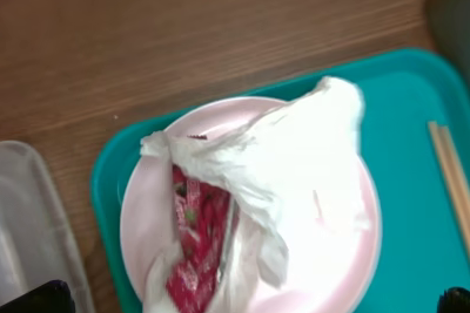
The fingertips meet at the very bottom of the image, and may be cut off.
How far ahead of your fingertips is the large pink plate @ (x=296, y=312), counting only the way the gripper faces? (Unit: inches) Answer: About 5.5 inches along the axis.
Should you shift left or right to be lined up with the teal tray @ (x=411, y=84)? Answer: Pretty sure it's right.
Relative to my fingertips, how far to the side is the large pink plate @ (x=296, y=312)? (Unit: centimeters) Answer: 3.0 centimeters right.
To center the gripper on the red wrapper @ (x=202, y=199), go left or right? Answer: Left, no doubt.
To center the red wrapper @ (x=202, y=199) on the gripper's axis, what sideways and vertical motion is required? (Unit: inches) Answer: Go 1.3 inches left and 2.1 inches down.
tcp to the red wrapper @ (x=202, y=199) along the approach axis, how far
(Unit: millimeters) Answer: Looks like 137 millimeters.
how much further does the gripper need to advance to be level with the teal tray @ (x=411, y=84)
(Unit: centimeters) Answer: 25.0 centimeters from the fingertips.
